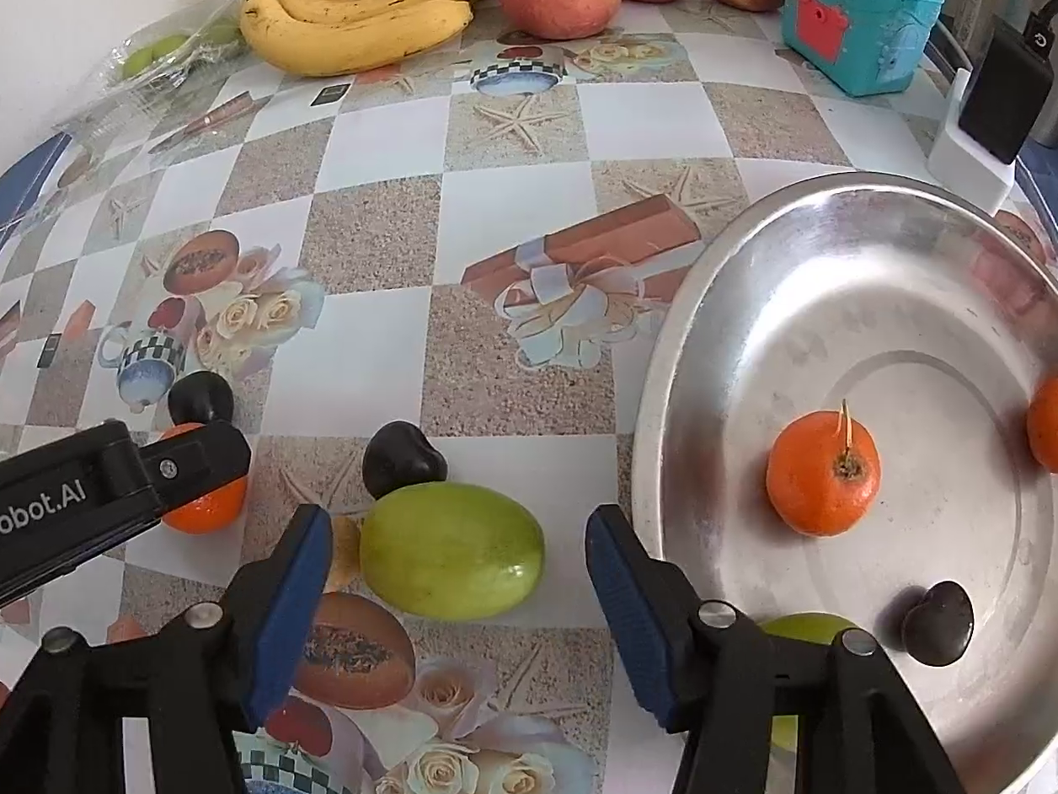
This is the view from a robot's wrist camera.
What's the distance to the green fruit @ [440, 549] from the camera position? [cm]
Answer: 12.5
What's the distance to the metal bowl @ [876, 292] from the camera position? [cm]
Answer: 15.0
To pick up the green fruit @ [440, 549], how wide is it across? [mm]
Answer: 49
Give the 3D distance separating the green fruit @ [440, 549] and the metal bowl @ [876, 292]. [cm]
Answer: 18.7
